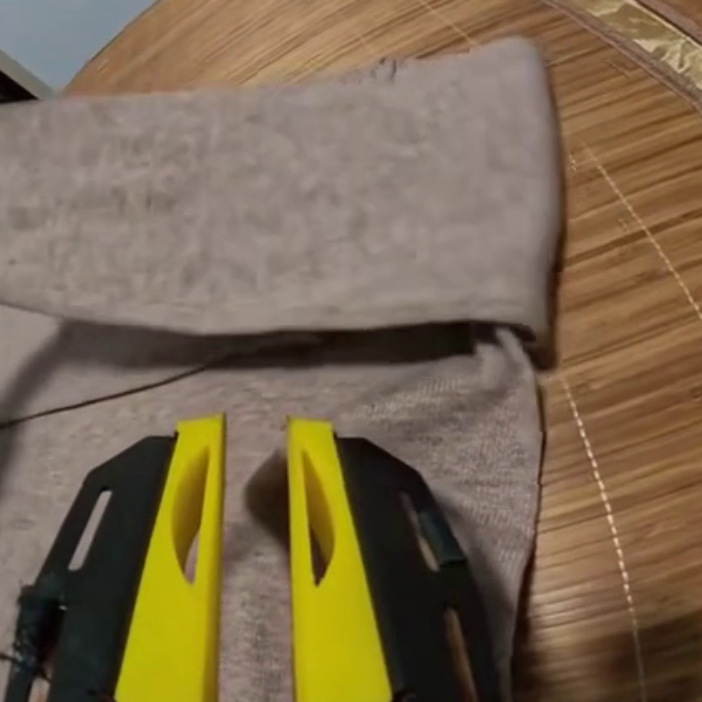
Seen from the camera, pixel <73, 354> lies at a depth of 36cm.
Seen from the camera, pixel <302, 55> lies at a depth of 42cm.
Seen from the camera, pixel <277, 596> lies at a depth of 18cm.
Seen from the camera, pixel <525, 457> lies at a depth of 17cm.
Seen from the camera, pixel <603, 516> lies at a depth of 15cm.
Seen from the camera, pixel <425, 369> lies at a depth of 21cm.
